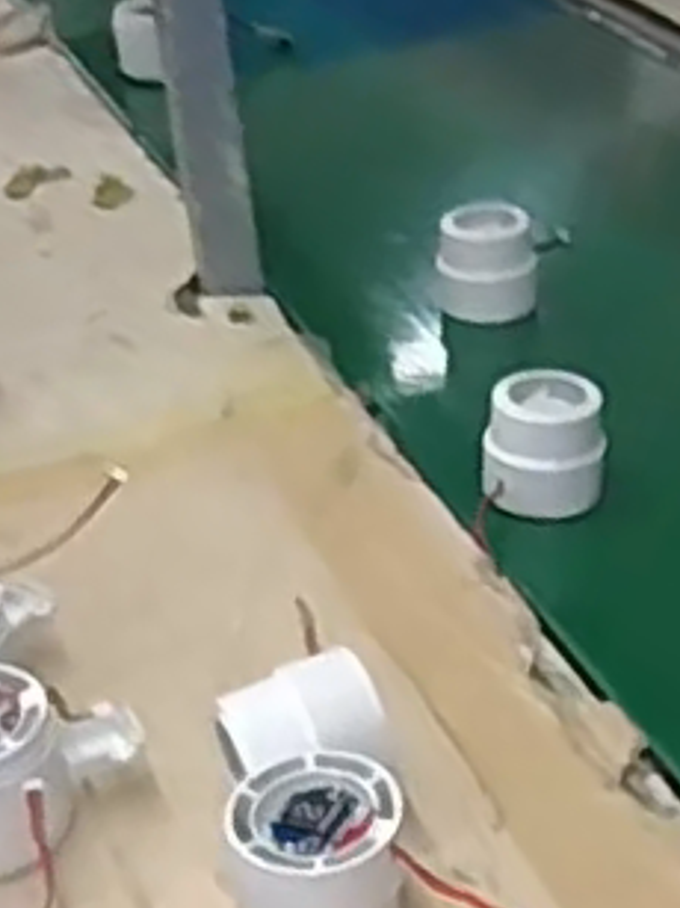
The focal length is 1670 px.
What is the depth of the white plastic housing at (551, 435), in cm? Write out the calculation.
Edge pixels: (544, 367), (544, 522)
Real size ~ 6.8 cm
Size in pixels = 522 - 367 = 155 px
Depth = focal length * real size / size in pixels = 1670 * 6.8 / 155 = 73.3 cm
